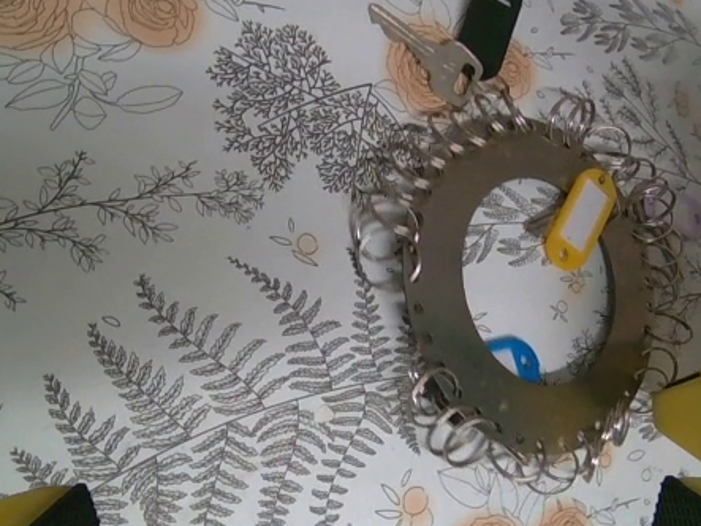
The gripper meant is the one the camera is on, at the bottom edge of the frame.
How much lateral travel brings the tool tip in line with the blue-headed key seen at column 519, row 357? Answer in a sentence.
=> To line the gripper up with the blue-headed key seen at column 519, row 357, it needs to move 2.4 inches to the right.
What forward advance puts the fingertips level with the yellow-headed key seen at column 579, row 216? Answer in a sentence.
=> Depth-wise, along the approach, the yellow-headed key seen at column 579, row 216 lies in front of the fingers by 7.3 inches.
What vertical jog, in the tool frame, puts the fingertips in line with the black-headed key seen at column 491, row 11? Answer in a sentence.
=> In the wrist camera image, the vertical offset of the black-headed key seen at column 491, row 11 from the gripper's pointing line is 2.5 inches up.
